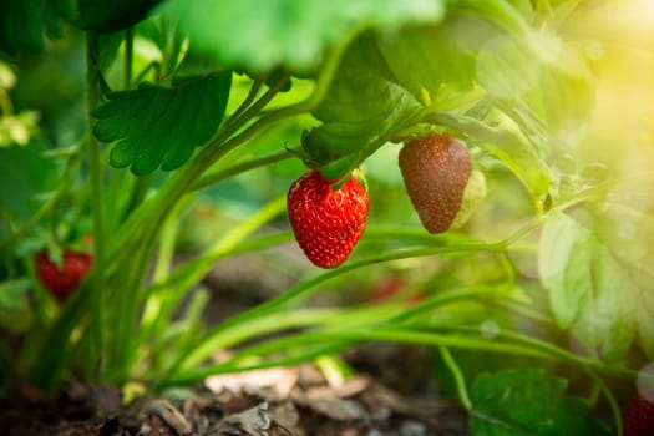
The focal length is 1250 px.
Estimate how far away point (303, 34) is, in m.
0.35
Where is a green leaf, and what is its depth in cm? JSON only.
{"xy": [358, 111], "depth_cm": 41.7}
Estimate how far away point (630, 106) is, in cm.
54.0
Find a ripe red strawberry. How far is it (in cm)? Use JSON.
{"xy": [327, 217], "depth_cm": 45.9}
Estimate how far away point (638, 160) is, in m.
0.52
